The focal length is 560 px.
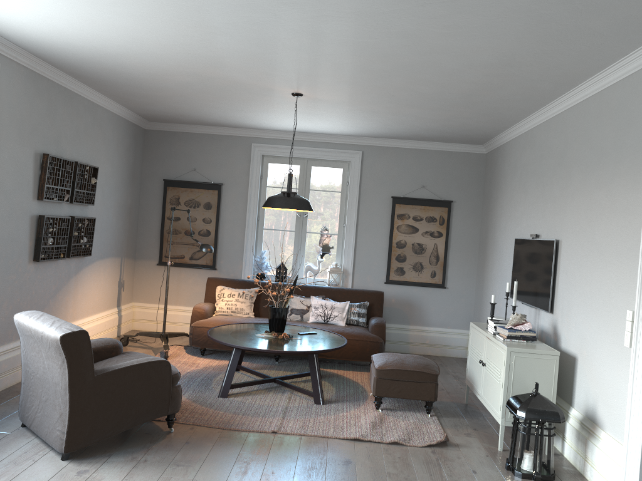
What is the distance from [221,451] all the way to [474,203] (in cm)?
478

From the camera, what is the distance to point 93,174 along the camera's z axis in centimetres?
587

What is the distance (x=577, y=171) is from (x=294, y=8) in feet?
8.33

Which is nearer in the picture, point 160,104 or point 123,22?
point 123,22

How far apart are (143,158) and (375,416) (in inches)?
185

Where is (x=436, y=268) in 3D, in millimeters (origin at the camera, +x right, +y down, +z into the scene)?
(1490, 406, 7163)

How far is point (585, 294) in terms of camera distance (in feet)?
13.1

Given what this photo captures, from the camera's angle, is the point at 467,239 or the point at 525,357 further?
the point at 467,239

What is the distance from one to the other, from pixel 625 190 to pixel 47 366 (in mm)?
3807

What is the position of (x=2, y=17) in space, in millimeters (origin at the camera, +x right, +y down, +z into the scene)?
(-2110, -1452, 3680)

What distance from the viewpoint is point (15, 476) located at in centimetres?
309

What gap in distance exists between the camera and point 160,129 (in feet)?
24.0

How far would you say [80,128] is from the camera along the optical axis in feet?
18.3

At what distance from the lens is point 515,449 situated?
368 centimetres

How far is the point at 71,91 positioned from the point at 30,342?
2.75 meters

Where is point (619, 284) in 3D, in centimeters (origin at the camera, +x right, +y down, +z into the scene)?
(189, 30, 352)

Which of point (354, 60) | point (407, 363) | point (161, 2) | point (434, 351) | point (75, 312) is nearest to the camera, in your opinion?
point (161, 2)

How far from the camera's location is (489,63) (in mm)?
3843

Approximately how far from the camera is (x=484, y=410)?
4981mm

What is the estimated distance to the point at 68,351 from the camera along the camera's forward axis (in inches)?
129

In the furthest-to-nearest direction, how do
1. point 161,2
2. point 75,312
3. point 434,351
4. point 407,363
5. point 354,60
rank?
point 434,351 → point 75,312 → point 407,363 → point 354,60 → point 161,2

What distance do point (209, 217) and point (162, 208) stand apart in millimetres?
631

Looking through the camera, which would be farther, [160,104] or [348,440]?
[160,104]
